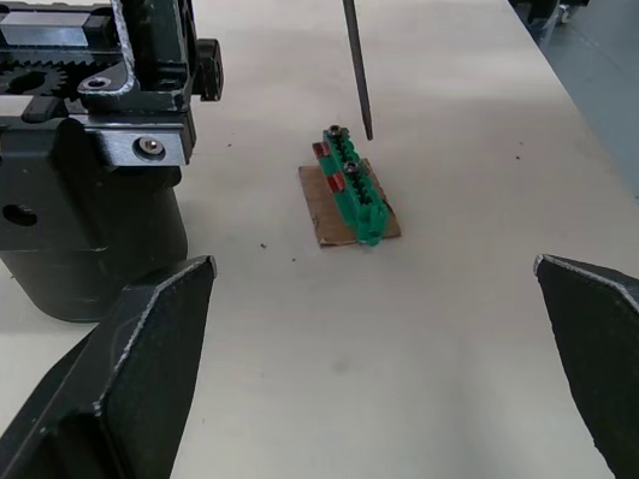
Calculate the distance from the surface at column 23, row 171 to the surface at column 442, row 477.
a) 10.6 centimetres b) 20.4 centimetres
a)
Range to the surface at column 59, row 134?
a) 4.2 centimetres b) 2.9 centimetres c) 8.4 centimetres d) 5.9 centimetres
c)
How far back from the lens is the surface at column 424, row 466?
a) 35.6 centimetres b) 10.8 centimetres c) 6.0 centimetres d) 19.6 centimetres
b)
Who is nearer to the camera, the surface at column 442, row 477 or the surface at column 23, row 171?
a) the surface at column 442, row 477 b) the surface at column 23, row 171
b)
